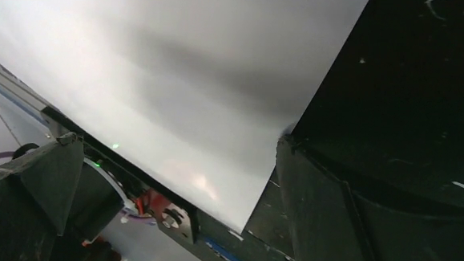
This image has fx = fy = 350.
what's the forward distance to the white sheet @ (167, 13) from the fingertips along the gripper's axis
About 4 cm.
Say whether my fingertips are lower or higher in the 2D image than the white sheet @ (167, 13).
Lower.
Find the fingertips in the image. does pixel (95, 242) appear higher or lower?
Lower.
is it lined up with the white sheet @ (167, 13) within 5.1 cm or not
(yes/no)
Yes.
